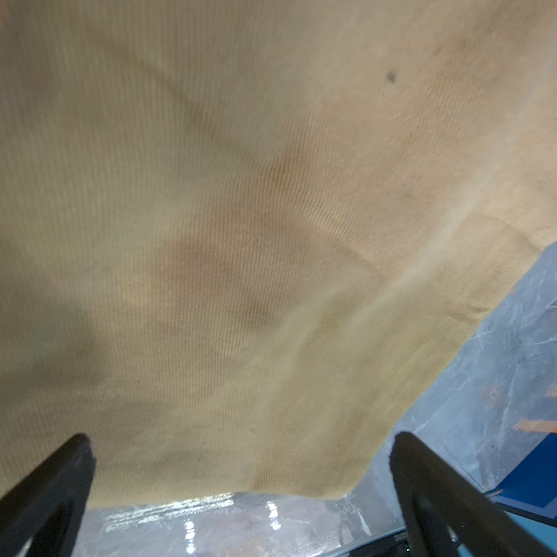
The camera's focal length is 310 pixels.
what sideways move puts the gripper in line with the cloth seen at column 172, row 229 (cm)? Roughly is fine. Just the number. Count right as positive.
-2
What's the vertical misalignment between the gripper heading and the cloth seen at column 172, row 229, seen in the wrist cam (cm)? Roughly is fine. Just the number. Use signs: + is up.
5
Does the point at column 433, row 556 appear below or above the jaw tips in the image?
below
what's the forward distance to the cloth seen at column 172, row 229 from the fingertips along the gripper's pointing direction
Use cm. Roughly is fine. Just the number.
3
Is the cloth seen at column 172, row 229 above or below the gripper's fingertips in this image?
above
